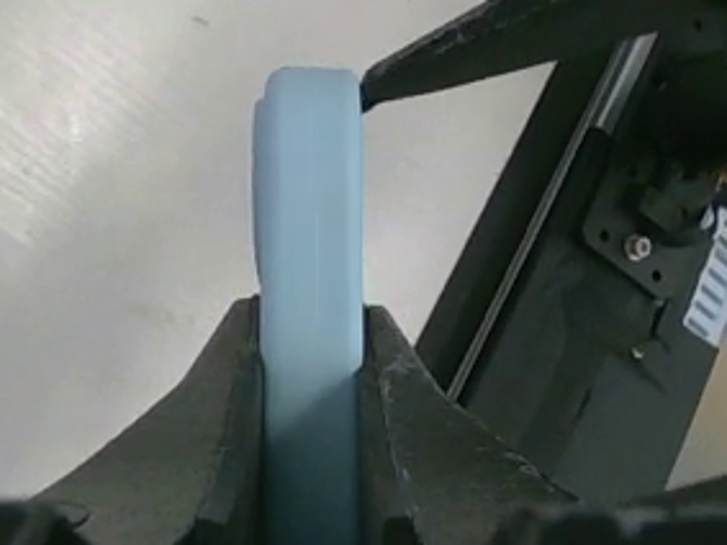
> If I'm looking through this camera, how far away is point 486,160? Roughly is fine.
512 millimetres, roughly.
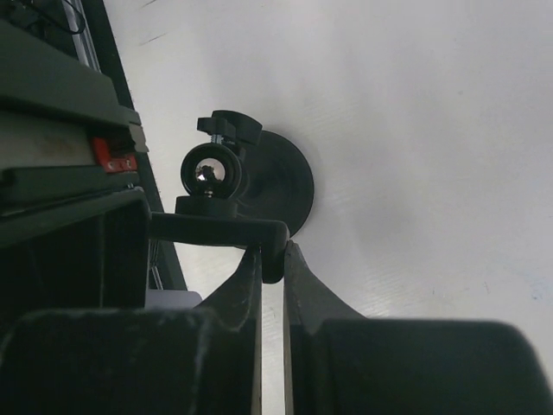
> If I'm looking through this camera, how far away is point 488,50? Roughly is fine.
292 millimetres, roughly.
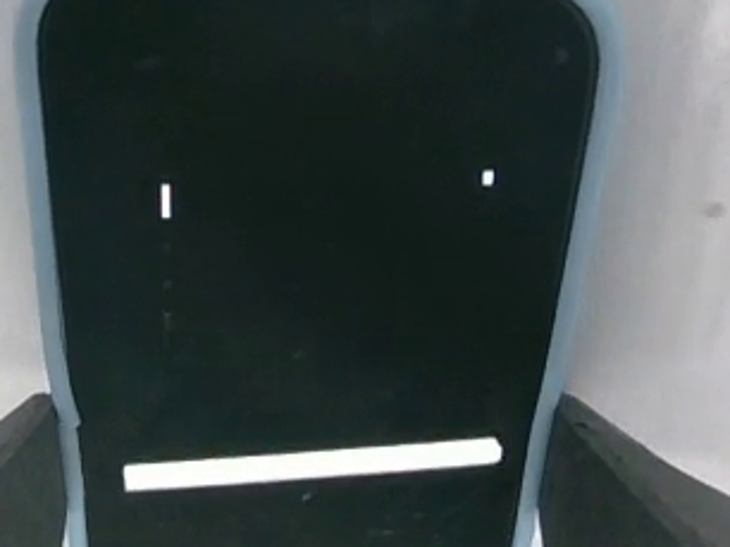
> If I'm looking through this camera, how far away is point 251,80? Roughly is fine.
115 millimetres, roughly.
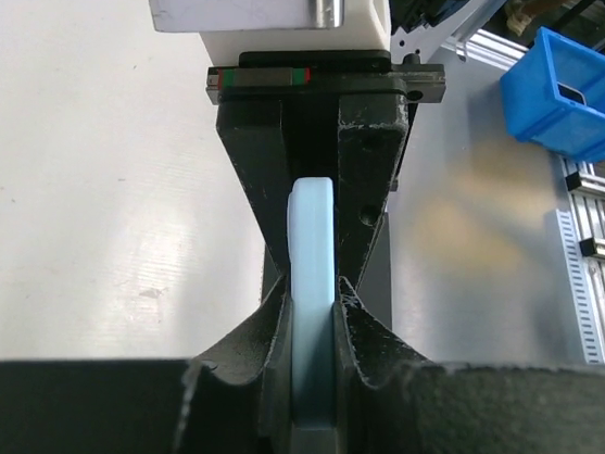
> If I'm looking through this camera, how far away is point 153,284? Roughly is fine.
450 millimetres, roughly.
